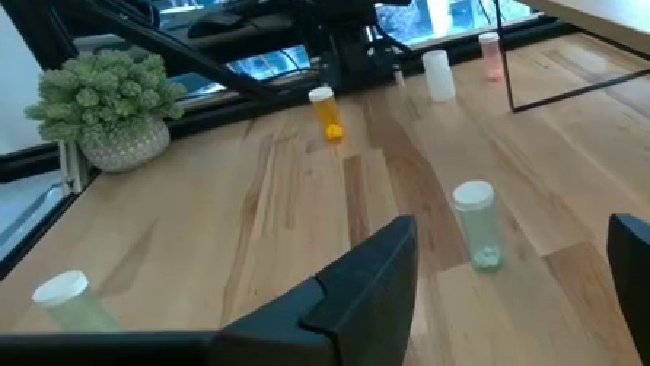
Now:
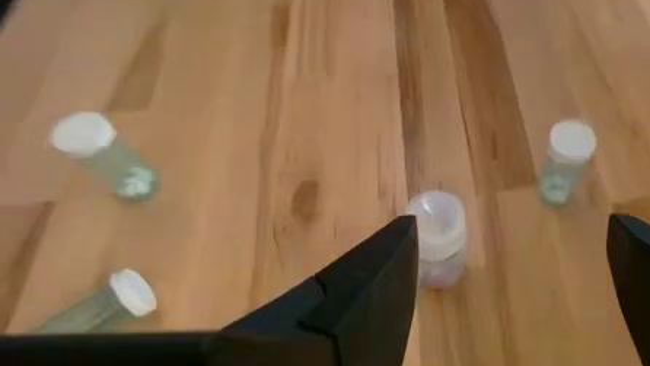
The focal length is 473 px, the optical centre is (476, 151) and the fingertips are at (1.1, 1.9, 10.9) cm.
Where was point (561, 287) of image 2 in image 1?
[501, 332]
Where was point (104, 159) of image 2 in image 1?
[72, 307]
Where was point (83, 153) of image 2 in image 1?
[56, 301]
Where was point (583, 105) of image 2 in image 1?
[507, 196]
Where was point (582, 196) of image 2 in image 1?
[513, 257]
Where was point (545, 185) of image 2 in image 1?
[478, 255]
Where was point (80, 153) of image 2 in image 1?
[53, 301]
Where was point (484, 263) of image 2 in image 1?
[427, 331]
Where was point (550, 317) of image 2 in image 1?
[492, 358]
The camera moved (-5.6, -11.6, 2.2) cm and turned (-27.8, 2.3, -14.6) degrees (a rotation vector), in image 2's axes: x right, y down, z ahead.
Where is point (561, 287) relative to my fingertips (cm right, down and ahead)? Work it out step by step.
Match in image 1: (501, 332)
Lens distortion: small
Without the rotation = (501, 332) rotated by (27.8, -2.3, 14.6) degrees = (466, 94)
Disparity in y = 94 - 287 = -193 px
Pixels from centre = 94 - 151 = -57 px
Depth = (focal length · move down - pixels from centre · move ahead) / disparity = (473 · (-11.6) - (-57) · 2.2) / (-193) = (-5486.8 - (-125.4)) / (-193) = -5361.4 / (-193) = 27.8 cm
Right of the camera = (x - centre x) · depth / focal length = (561 - 476) · 27.8 / 473 = 5.0 cm
Down from the camera = (y - centre y) · depth / focal length = (287 - 151) · 27.8 / 473 = 8.0 cm
Offset = (right, down, depth) - fingertips = (5.0, 8.0, 27.8) - (1.1, 1.9, 10.9) = (3.9, 6.1, 16.9) cm
Between the fingers? no
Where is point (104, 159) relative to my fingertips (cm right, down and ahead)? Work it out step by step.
Match in image 1: (72, 307)
Lens distortion: small
Without the rotation = (72, 307) rotated by (27.8, -2.3, 14.6) degrees = (35, -40)
Disparity in y = -40 - 159 = -199 px
Pixels from centre = -40 - 151 = -191 px
Depth = (focal length · move down - pixels from centre · move ahead) / disparity = (473 · (-11.6) - (-191) · 2.2) / (-199) = (-5486.8 - (-420.2)) / (-199) = -5066.6 / (-199) = 25.5 cm
Right of the camera ≈ -20.4 cm
Down from the camera ≈ 0.4 cm
Offset = (right, down, depth) - fingertips = (-20.4, 0.4, 25.5) - (1.1, 1.9, 10.9) = (-21.5, -1.5, 14.6) cm
Between the fingers? no
